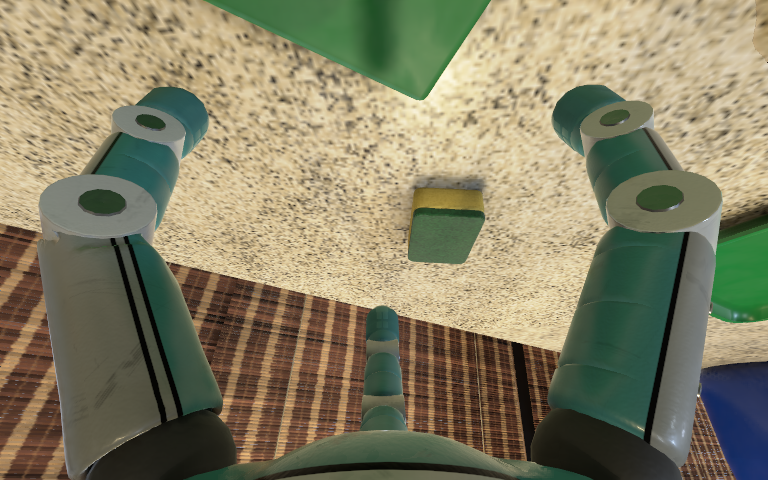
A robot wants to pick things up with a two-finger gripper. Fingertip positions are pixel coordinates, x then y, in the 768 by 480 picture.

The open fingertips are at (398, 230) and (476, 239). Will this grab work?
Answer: Yes

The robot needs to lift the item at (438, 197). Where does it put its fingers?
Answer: [[399, 218], [486, 217]]

